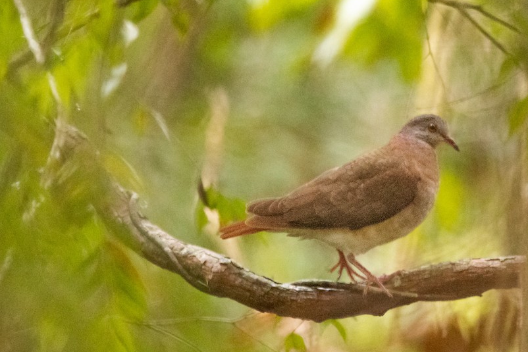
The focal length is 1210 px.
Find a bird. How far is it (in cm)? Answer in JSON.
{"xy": [361, 200], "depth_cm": 135.7}
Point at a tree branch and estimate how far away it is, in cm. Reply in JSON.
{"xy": [261, 287], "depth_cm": 120.0}
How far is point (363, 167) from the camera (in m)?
1.391
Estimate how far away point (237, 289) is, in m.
1.200
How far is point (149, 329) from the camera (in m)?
1.025
